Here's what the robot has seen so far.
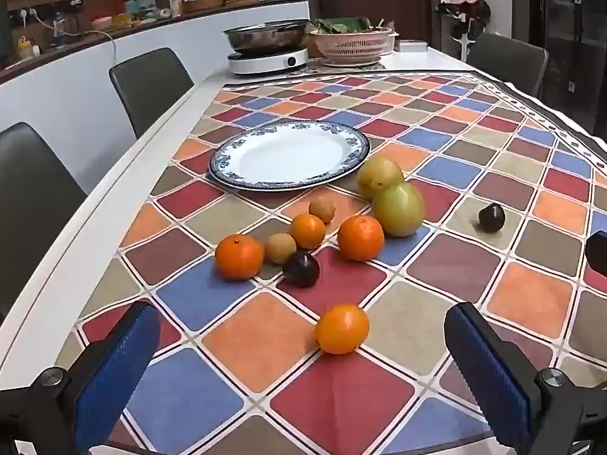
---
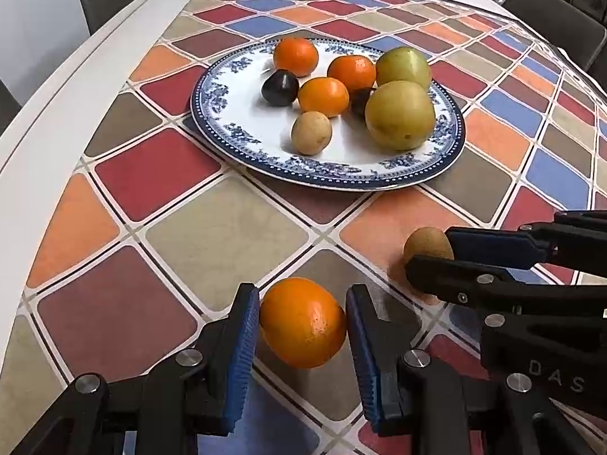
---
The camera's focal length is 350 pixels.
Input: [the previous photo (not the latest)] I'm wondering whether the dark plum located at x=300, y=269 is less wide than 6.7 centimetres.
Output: yes
